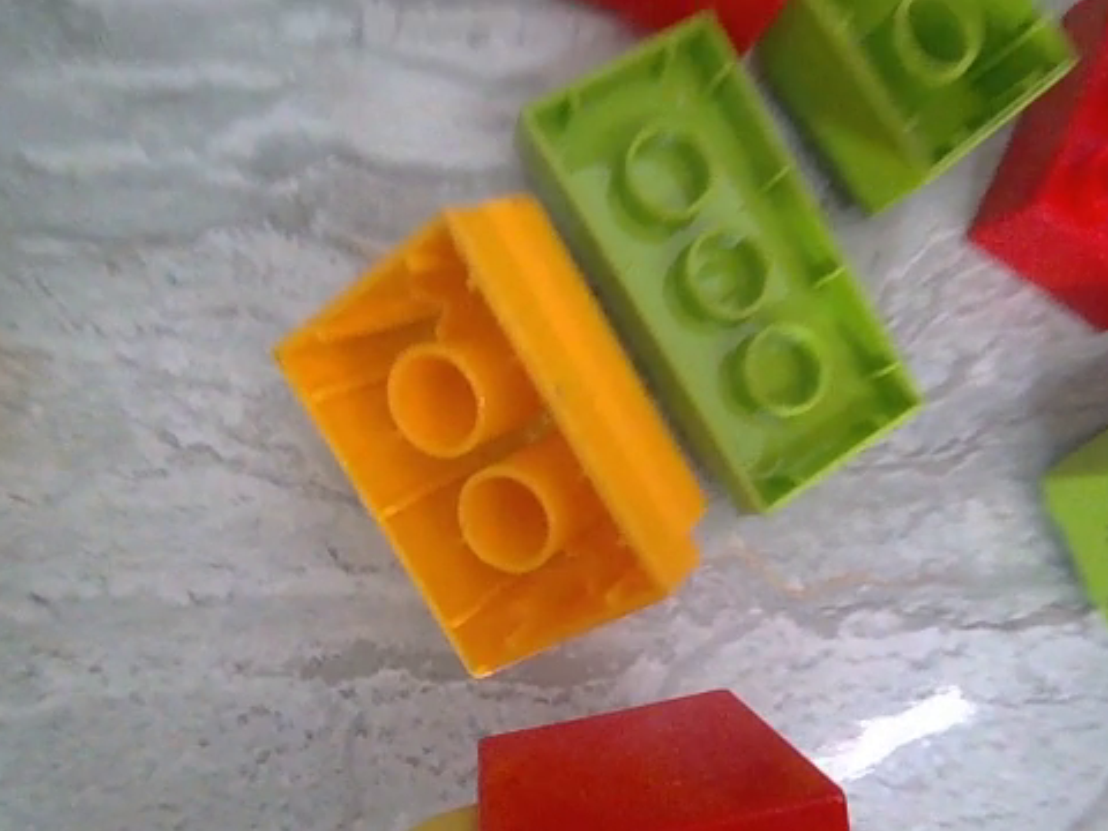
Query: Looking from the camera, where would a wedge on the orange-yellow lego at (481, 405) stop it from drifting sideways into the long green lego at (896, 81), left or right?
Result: Right
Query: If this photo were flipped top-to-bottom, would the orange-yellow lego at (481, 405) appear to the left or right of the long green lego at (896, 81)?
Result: Left
